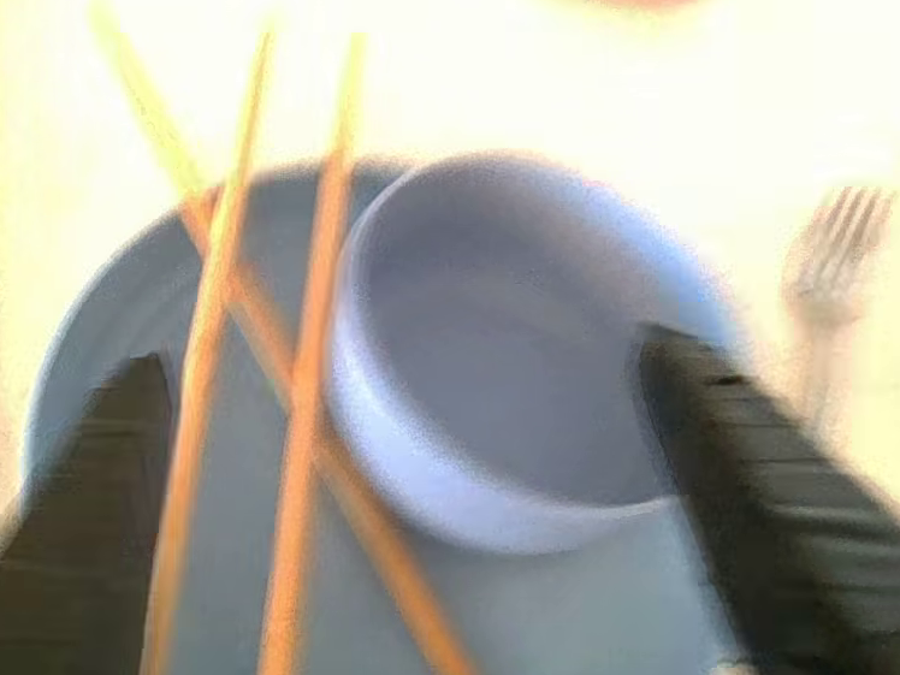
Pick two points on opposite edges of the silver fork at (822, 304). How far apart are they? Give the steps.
Actual size: about 2.8 cm
Edge pixels: (784, 294), (860, 314)
Size in the image = sqrt((860 - 784)^2 + (314 - 294)^2) = 79 px
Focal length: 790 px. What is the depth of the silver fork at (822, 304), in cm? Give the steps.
Depth = focal length * actual size / size in the image = 790 * 2.8 / 79 = 28.0 cm
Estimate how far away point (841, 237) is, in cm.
28.8
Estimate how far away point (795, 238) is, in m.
0.28
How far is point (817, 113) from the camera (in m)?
0.32
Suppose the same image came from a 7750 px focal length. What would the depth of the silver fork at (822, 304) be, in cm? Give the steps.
Depth = focal length * actual size / size in the image = 7750 * 2.8 / 79 = 274.7 cm
